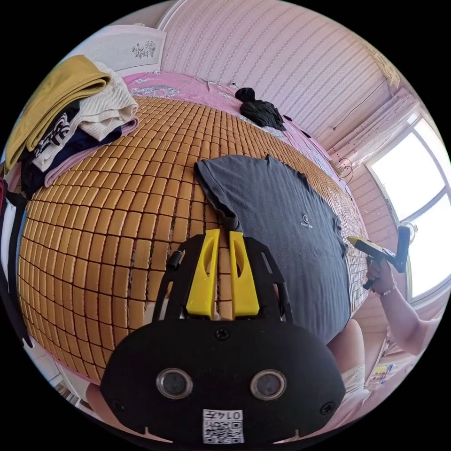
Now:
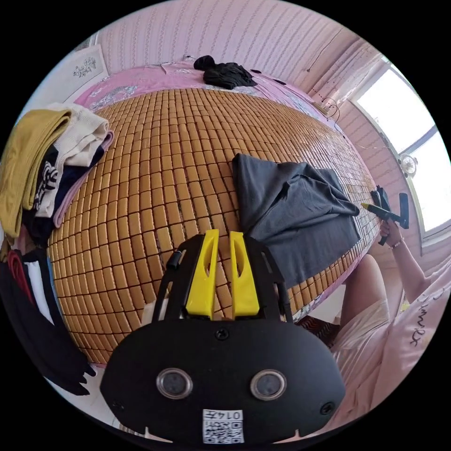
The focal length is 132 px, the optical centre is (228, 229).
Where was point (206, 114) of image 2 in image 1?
[232, 141]
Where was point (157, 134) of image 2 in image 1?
[179, 141]
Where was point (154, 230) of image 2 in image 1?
[135, 239]
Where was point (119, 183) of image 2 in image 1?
[120, 172]
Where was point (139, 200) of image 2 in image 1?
[133, 199]
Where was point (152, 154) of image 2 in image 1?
[166, 158]
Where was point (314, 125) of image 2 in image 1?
[328, 182]
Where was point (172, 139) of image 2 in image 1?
[191, 151]
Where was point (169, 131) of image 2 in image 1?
[192, 143]
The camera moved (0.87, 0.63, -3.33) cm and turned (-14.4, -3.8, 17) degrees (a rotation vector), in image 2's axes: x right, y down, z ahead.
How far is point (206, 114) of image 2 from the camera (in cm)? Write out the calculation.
Same point in image 1: (232, 141)
Lens distortion: too large to triangulate
Depth: about 30.5 cm
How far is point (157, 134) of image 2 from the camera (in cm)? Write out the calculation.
Same point in image 1: (179, 141)
Lens distortion: too large to triangulate
Depth: about 24.8 cm
